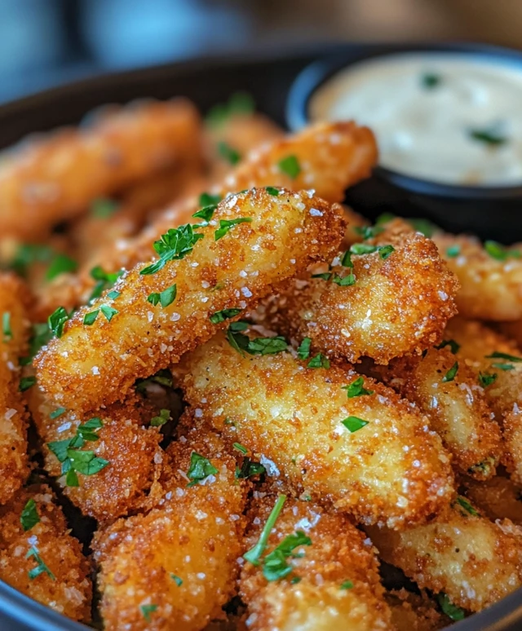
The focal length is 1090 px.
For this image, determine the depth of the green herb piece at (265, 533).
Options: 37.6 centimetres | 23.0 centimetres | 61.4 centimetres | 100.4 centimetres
23.0 centimetres
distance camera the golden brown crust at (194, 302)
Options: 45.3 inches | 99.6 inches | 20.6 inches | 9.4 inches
9.4 inches
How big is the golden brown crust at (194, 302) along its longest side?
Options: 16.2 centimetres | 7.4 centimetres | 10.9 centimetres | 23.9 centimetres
7.4 centimetres
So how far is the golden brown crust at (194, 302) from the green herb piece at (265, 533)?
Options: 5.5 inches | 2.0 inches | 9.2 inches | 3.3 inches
2.0 inches
